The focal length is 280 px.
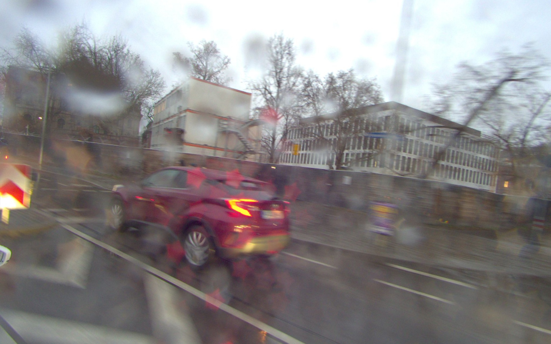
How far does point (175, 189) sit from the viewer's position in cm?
470

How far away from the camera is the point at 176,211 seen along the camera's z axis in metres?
4.53

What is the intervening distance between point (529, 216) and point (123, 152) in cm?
2899

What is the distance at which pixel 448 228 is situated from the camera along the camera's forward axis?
13841mm

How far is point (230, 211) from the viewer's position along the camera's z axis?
13.2 ft

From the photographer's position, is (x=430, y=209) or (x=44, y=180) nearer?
(x=44, y=180)

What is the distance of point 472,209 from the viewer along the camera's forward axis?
15.5 m

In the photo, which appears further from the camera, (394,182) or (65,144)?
(394,182)

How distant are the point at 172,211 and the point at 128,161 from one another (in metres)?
16.1

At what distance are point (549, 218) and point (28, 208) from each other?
108 feet

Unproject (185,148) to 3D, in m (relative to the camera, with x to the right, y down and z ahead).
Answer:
(-8.02, -2.62, 24.81)

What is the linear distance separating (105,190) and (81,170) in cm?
58

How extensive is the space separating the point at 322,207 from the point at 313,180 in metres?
2.11

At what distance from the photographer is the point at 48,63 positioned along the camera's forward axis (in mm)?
5008

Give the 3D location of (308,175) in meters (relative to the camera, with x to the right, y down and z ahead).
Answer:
(2.02, -0.23, 17.79)

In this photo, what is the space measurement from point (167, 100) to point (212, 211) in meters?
32.2

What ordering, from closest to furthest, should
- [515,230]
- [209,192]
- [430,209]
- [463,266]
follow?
[209,192]
[463,266]
[430,209]
[515,230]

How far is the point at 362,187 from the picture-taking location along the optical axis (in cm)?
1541

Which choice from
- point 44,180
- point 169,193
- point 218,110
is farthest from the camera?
point 218,110

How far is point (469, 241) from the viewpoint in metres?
10.9

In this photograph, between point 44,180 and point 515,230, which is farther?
point 515,230

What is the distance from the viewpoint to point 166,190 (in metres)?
4.91

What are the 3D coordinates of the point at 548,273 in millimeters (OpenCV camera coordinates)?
(7433, 2465, 7734)
